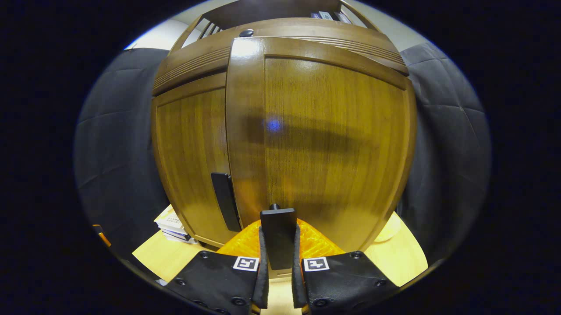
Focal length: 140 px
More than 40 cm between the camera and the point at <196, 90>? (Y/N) N
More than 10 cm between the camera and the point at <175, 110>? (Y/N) Y
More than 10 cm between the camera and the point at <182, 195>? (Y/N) Y
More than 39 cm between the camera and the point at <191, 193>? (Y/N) N
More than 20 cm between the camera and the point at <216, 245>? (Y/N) Y
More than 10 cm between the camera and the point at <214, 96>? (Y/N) Y
